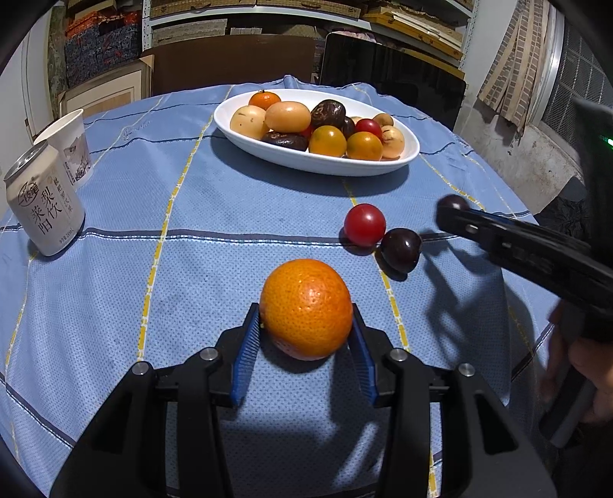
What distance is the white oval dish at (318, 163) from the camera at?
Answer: 18.1 cm
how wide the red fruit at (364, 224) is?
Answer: 3.0 cm
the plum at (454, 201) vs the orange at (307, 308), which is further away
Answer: the plum
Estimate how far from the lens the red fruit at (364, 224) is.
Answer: 15.3 cm
